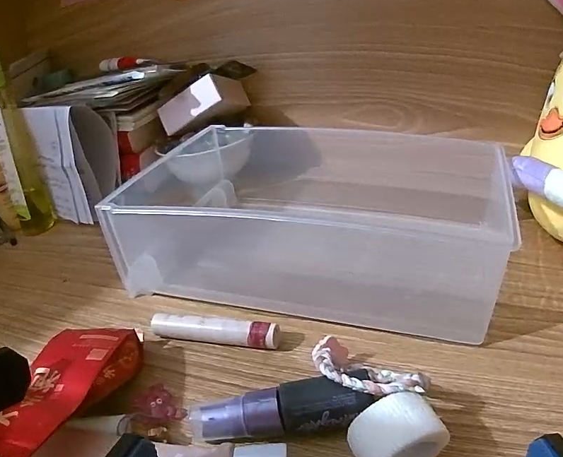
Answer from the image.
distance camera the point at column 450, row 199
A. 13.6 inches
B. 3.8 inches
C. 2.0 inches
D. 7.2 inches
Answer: A
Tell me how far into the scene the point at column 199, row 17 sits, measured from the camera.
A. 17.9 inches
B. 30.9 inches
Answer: A
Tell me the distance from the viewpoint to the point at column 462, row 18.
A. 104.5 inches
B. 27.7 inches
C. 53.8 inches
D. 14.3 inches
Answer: D
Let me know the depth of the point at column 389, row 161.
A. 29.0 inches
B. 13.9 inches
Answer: B
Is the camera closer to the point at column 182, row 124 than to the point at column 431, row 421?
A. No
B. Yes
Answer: A
